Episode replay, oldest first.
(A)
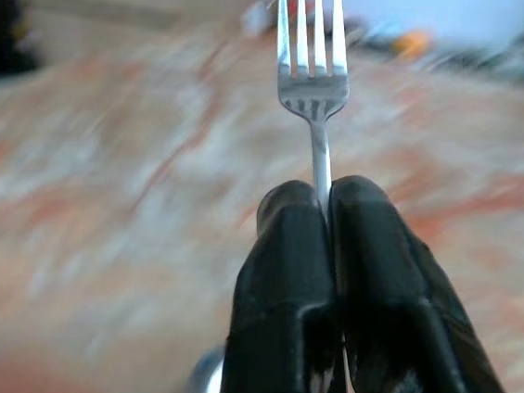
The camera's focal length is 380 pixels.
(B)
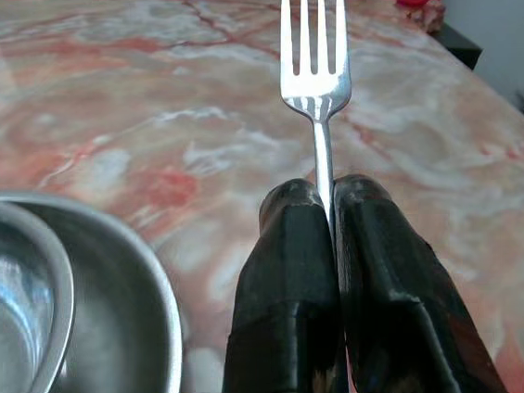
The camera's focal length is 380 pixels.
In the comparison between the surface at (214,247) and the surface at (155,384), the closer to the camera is the surface at (155,384).
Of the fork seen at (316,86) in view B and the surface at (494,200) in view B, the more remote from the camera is the surface at (494,200) in view B.
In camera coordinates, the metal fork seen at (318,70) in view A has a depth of 12 centimeters.
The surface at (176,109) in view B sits 33 centimeters from the camera.
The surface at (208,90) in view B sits 36 centimeters from the camera.
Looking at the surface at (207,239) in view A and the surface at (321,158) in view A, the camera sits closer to the surface at (321,158) in view A.
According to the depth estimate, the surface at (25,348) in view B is 16 centimeters from the camera.
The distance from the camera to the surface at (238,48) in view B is 45 centimeters.
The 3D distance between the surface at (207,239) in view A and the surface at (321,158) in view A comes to 19 centimeters.
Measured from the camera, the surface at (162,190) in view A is 33 centimeters away.
